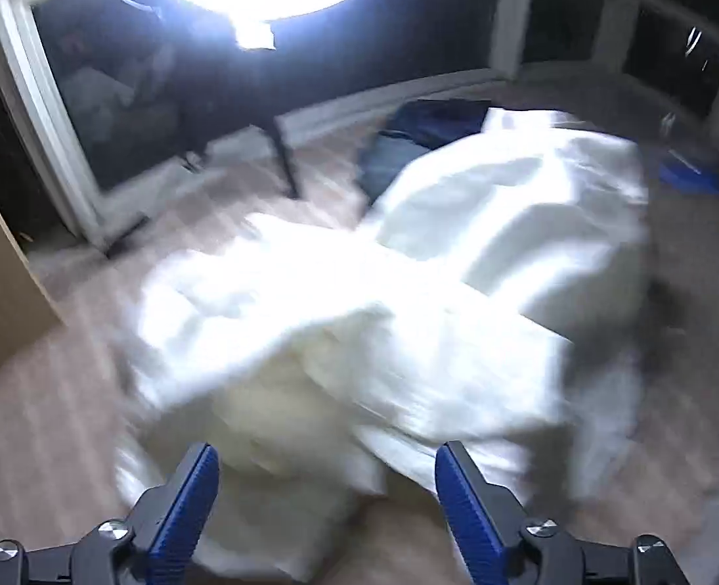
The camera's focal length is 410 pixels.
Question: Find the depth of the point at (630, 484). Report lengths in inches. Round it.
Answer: 10

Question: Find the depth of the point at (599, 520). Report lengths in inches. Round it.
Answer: 10

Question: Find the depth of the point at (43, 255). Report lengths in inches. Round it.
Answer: 17

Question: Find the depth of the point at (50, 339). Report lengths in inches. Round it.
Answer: 14

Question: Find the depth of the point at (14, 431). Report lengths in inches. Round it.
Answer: 11

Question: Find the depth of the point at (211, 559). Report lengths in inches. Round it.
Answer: 8

